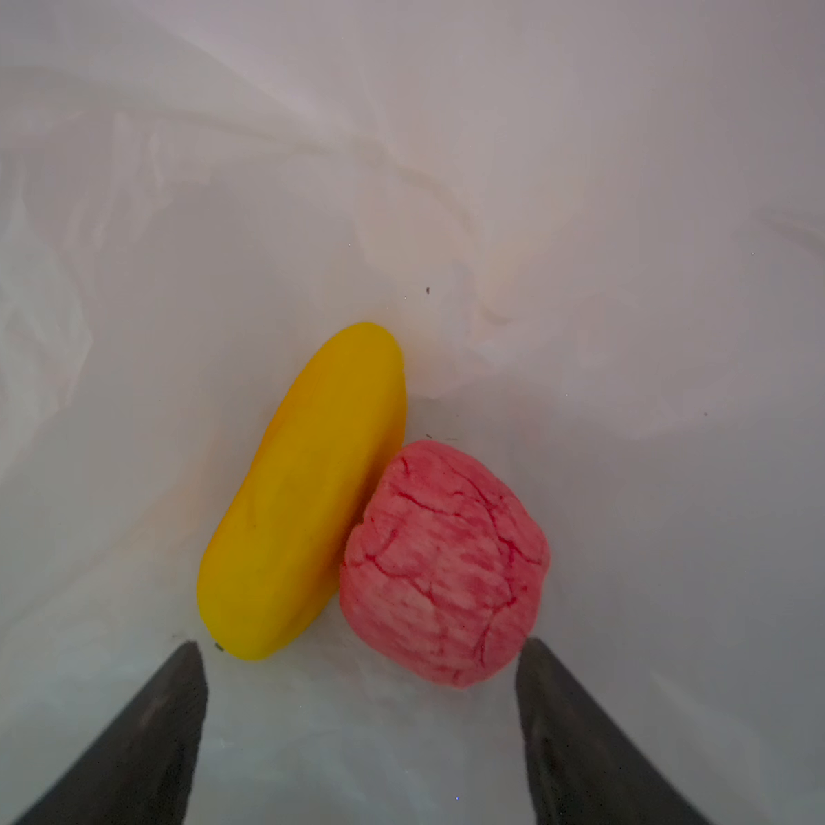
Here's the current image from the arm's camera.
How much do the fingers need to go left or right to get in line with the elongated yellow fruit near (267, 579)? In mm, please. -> 29 left
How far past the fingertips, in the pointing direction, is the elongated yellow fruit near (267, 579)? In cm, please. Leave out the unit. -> 5.0
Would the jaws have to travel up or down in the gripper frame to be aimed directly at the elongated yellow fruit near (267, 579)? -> down
